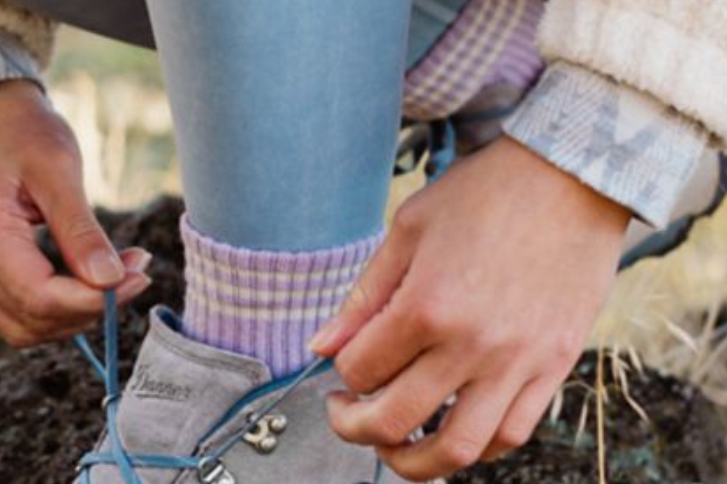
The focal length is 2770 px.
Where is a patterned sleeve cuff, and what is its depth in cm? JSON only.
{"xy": [611, 138], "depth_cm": 107.9}
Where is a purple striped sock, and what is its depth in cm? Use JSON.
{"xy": [264, 294], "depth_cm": 119.3}
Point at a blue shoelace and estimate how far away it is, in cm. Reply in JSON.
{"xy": [222, 479], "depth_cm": 122.6}
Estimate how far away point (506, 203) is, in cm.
107.6
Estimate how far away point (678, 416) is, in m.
1.464
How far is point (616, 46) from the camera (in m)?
1.079
